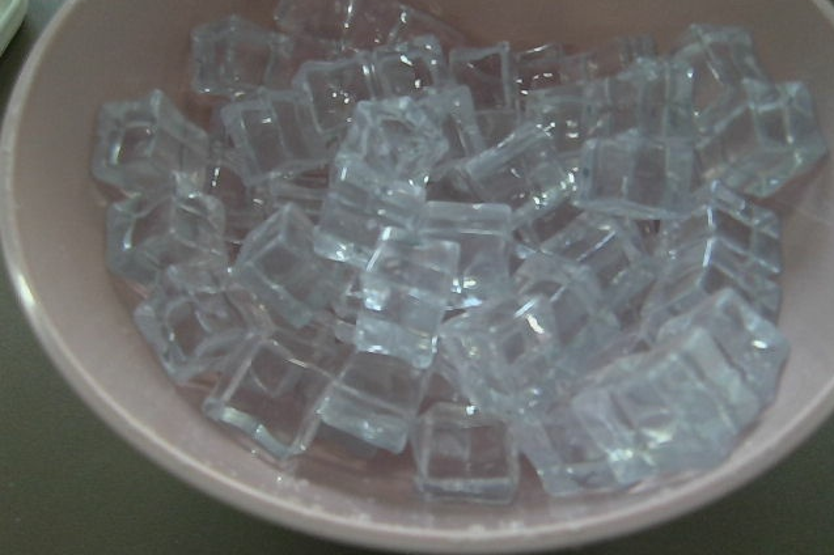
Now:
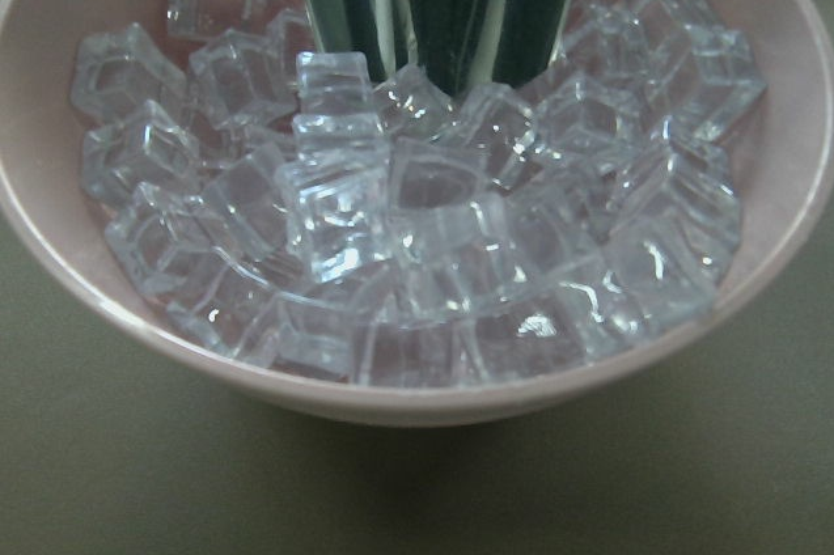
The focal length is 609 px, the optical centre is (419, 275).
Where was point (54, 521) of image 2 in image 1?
out of view
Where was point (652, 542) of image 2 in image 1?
out of view
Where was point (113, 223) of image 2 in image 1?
[142, 304]
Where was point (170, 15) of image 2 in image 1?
[194, 70]
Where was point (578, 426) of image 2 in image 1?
hidden
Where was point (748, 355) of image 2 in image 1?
hidden
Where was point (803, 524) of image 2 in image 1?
out of view
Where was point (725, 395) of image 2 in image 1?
hidden
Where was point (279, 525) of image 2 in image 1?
out of view
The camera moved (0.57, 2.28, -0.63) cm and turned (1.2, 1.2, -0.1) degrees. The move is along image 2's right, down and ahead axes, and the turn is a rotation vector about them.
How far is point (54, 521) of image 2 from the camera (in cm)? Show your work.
In image 1: out of view, so can't triangulate
Estimated depth ≈ 17.7 cm
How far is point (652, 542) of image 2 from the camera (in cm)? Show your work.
In image 1: out of view, so can't triangulate
Estimated depth ≈ 17.9 cm
